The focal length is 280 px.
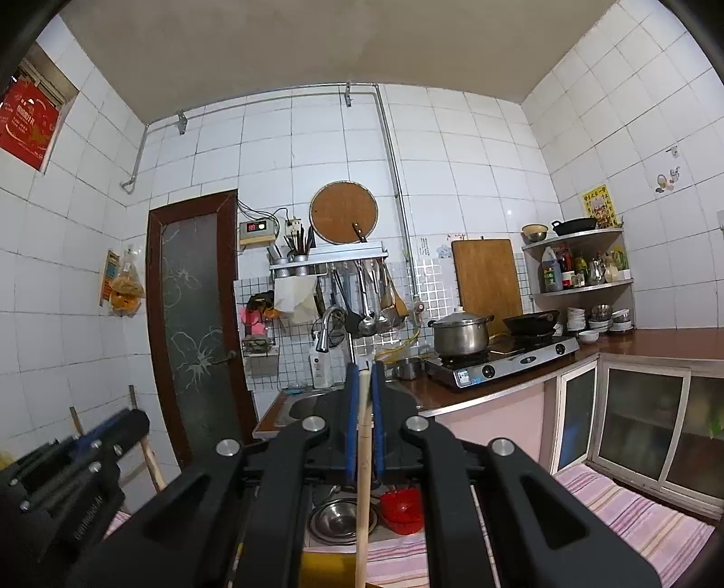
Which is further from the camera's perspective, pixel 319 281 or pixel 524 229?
pixel 524 229

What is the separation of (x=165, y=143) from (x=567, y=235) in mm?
2741

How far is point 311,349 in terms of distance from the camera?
135.9 centimetres

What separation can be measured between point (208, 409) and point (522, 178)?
2590 mm

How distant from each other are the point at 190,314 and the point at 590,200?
2.696 meters

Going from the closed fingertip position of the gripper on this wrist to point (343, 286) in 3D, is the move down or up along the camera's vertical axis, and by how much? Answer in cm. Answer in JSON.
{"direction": "up", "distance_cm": 8.9}

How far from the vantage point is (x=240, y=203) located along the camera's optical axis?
143.1 centimetres

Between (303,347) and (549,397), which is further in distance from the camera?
(303,347)

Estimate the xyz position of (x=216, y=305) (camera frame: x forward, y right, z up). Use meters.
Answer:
(1.390, -0.808, -0.042)

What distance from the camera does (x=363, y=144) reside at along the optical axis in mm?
1547

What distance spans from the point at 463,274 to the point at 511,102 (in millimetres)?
1785

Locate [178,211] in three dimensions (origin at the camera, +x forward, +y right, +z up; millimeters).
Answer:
(1392, -1140, 532)

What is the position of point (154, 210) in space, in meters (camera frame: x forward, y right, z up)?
(1.369, -1.344, 0.565)

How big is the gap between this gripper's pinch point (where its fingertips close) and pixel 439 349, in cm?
109.1

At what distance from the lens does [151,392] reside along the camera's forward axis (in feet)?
4.231

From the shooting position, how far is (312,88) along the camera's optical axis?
5.052ft

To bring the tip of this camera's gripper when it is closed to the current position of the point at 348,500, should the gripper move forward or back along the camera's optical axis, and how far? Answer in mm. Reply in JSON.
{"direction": "forward", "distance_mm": 864}

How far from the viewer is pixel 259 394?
1.363m

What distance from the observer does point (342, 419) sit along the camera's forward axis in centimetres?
8.1

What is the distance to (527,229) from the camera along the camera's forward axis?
1539 millimetres

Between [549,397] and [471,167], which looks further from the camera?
[471,167]

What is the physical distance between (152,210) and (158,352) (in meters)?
0.911

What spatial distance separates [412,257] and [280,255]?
2.300 feet

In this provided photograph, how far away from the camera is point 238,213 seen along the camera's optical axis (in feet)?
4.675

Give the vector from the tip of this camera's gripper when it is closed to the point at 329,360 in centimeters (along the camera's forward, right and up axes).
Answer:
(123.5, -16.8, -27.9)
